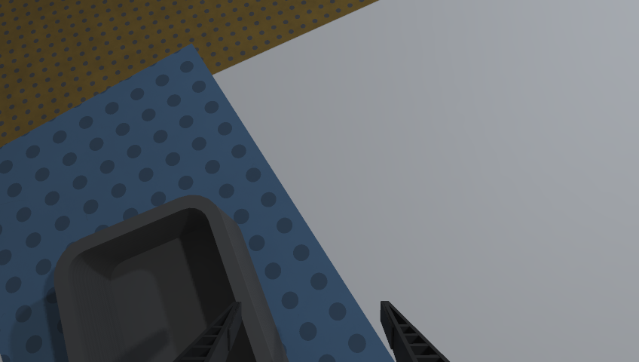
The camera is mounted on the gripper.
What is the depth value of point (7, 158)?
A) 30.1 centimetres
B) 21.2 centimetres

A

Can you tell how far the tray near (162, 287) is from the camera?
A) 26.0 centimetres
B) 12.9 centimetres
C) 6.4 centimetres
D) 52.4 centimetres

A

Relative to where the hand is now, is the tray near (162, 287) left or right?
A) left
B) right

A

how much do i slide the jaws over and up or down so they're lined up on point (156, 214)
A) 9.0 centimetres to the left, then 2.8 centimetres down
B) 9.0 centimetres to the right, then 2.8 centimetres down
C) 9.0 centimetres to the right, then 2.8 centimetres up
D) 9.0 centimetres to the left, then 2.8 centimetres up

D

Along the tool's up/down axis, how far is point (7, 158) from the gripper's pointing line?
A) 5.7 centimetres down
B) 5.7 centimetres up

B

Give the vertical distance between the gripper's pointing direction and point (556, 158) in the hand-mounted camera view.
A) 5.8 centimetres up
B) 5.8 centimetres down

A

